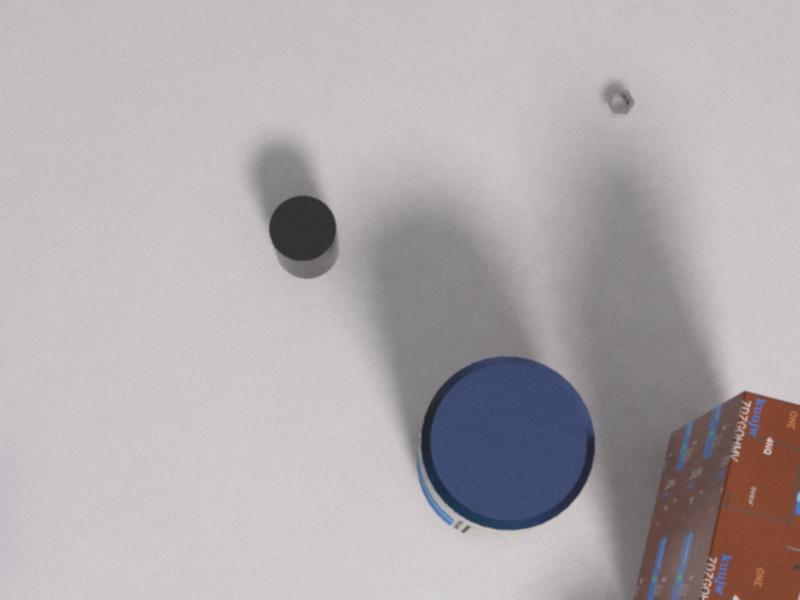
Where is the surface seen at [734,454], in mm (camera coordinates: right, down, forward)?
(129, 60, 590)

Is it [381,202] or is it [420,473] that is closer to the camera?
[420,473]

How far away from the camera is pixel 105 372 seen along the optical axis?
2.488 ft

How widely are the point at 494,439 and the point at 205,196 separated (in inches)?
8.74

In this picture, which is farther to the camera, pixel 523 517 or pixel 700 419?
pixel 700 419

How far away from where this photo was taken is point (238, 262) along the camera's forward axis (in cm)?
76.9

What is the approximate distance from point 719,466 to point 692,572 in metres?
0.043

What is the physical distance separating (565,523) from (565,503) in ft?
0.357

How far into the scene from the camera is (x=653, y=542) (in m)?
0.721

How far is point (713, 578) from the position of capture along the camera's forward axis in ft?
1.906

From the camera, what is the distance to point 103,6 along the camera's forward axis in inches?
31.29

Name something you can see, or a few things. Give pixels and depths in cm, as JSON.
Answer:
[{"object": "cylinder", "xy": [304, 236], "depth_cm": 72.9}, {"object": "nut", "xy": [624, 96], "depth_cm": 78.2}]

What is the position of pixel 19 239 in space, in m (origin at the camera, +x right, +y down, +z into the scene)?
(-0.192, -0.031, 0.771)

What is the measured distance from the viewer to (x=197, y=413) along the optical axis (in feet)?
2.475

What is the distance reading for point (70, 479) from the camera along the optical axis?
0.748m

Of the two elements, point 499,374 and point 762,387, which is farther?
point 762,387

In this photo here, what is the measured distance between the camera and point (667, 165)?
780mm

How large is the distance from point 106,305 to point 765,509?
0.347 metres
